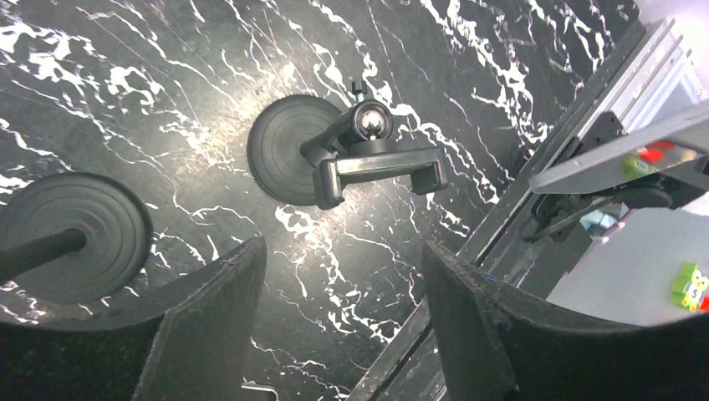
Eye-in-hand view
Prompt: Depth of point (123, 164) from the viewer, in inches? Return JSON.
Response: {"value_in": 12.7}

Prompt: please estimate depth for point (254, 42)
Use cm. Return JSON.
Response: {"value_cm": 35.6}

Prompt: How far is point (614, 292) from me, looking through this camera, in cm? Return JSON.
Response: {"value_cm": 54.4}

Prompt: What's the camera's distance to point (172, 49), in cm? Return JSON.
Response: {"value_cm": 33.2}

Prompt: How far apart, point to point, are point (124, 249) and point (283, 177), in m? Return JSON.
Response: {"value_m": 0.153}

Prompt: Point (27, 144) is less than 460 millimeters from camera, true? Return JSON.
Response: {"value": true}

